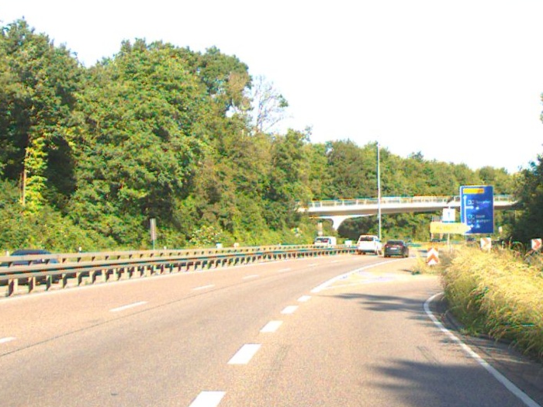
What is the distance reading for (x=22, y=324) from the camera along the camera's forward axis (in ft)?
74.8

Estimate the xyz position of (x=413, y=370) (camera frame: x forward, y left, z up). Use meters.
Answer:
(15.08, -1.72, -1.93)

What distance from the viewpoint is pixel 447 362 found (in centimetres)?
1610

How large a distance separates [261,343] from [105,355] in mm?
2811

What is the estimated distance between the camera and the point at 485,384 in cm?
1357

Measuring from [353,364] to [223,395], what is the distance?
12.0 ft

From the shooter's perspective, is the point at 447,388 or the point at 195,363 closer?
the point at 447,388

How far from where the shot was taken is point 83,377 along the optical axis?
14160 mm

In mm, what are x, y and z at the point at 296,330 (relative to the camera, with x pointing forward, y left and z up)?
(22024, -450, -2136)

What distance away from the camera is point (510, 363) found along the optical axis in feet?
52.9

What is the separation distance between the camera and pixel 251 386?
13247 millimetres

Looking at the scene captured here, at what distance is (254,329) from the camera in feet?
72.1

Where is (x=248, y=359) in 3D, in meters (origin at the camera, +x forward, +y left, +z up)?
(16.36, 0.30, -1.95)

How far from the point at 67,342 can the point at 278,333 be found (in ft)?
12.7

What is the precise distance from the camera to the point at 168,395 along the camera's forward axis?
489 inches

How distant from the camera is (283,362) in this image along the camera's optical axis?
52.4 ft

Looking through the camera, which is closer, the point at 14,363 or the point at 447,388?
the point at 447,388

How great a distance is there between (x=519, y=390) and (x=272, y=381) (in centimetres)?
270

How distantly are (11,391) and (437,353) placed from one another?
6.72 m

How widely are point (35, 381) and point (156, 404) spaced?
7.64ft
